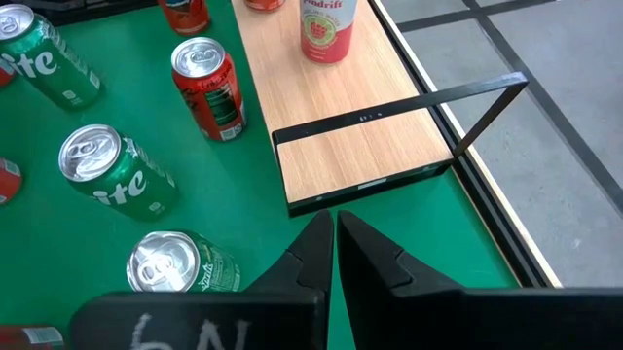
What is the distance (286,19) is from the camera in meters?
0.450

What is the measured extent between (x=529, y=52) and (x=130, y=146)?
189.6cm

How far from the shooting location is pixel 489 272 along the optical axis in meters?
0.349

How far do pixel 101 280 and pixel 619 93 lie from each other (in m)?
2.081

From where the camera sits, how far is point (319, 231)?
87 millimetres

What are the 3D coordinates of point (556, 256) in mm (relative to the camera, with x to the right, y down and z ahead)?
(899, 307, 1144)

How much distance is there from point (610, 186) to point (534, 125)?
0.364 meters

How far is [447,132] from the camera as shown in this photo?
403mm

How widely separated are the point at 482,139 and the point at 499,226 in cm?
114.9

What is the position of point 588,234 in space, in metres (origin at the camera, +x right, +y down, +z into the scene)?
(1.050, 0.237, 1.181)

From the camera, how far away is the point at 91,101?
0.437m

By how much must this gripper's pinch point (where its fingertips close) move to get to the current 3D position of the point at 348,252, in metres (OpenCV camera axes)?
(0.000, 0.004, -0.021)

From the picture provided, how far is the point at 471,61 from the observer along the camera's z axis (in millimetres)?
1547

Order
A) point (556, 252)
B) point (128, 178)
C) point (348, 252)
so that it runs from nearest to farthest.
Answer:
point (348, 252) → point (128, 178) → point (556, 252)

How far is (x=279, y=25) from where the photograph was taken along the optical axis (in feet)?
1.461

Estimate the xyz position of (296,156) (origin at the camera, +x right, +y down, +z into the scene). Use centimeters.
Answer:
(-1.5, -1.8, 36.0)

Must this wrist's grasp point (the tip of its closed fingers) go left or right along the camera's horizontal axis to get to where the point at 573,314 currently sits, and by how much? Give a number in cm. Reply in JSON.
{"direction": "right", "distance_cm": 2.0}

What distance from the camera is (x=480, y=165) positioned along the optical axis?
389 mm

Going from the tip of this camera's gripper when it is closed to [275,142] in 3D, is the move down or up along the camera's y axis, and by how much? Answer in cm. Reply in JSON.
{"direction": "up", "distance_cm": 3.9}

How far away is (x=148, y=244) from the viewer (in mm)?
238

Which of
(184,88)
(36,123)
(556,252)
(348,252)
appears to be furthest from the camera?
(556,252)

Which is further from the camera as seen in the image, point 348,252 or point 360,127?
point 360,127

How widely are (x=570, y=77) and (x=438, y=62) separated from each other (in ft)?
2.100

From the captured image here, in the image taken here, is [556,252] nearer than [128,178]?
No

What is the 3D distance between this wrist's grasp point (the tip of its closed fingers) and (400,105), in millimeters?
145

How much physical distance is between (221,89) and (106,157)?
127 millimetres

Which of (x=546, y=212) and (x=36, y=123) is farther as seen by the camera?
(x=546, y=212)
